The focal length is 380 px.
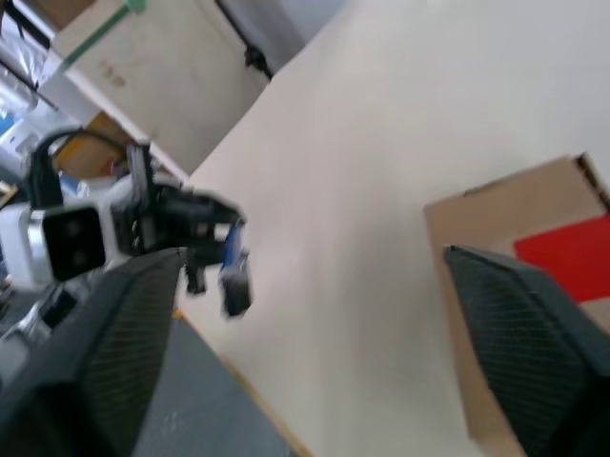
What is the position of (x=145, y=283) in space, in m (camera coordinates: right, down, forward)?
(-0.031, 0.011, 0.076)

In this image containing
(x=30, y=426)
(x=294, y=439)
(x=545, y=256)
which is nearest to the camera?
(x=30, y=426)

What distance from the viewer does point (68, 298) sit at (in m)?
0.346

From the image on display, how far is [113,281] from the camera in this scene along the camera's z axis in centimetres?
7.4

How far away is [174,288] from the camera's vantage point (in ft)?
0.316

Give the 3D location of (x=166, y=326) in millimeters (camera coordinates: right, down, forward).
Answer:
(-31, 23, 88)

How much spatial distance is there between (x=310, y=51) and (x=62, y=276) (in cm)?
66.9

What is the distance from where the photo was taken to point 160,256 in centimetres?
9.0

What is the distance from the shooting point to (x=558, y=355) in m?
0.061

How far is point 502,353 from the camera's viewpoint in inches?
3.02

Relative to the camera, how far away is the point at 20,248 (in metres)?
0.200

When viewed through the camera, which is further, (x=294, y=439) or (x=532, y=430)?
(x=294, y=439)

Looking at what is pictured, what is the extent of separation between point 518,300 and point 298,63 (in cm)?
75.0

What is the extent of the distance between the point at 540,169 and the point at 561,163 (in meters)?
0.011

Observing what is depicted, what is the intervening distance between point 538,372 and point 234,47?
1138 mm

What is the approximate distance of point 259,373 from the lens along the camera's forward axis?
0.322 m

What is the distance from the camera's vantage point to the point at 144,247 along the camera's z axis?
23.6 centimetres

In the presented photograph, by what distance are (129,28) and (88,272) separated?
0.878 m

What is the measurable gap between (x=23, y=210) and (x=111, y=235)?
51 millimetres

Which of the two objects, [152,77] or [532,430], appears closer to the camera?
[532,430]

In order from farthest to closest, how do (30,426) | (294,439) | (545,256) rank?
(294,439) > (545,256) > (30,426)

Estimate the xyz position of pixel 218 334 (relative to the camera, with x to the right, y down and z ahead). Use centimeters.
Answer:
(-8.1, 10.9, 38.1)

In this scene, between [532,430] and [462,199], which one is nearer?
[532,430]
